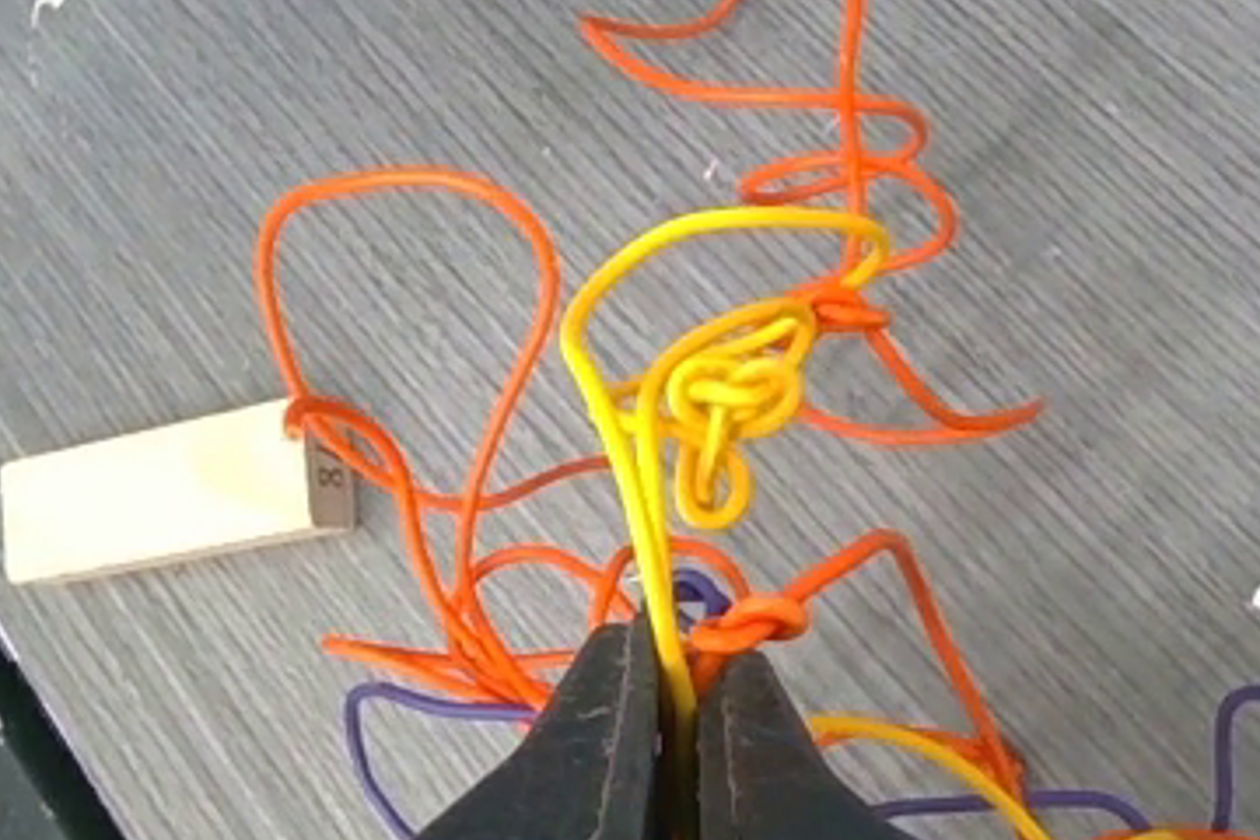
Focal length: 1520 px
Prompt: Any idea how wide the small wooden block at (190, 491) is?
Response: 2.5 centimeters

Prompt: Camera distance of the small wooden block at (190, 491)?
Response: 28.1 centimeters

